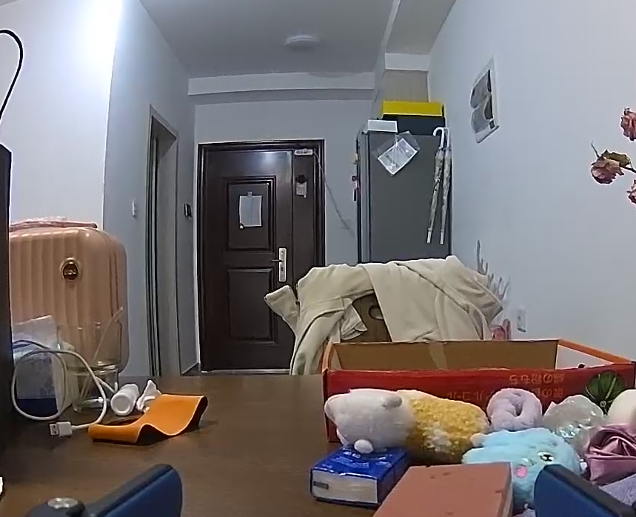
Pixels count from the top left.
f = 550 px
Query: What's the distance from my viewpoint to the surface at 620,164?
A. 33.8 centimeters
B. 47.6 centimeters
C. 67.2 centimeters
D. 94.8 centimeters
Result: D. 94.8 centimeters
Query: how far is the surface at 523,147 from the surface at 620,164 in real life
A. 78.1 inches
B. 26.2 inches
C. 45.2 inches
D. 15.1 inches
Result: C. 45.2 inches
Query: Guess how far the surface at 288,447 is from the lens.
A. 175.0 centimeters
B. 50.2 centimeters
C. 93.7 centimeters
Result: B. 50.2 centimeters
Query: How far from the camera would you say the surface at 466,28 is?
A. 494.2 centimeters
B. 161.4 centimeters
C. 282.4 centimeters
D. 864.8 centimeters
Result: C. 282.4 centimeters
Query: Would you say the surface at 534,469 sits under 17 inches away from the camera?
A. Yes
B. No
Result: A. Yes
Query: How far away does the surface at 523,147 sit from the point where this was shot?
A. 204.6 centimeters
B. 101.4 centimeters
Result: A. 204.6 centimeters
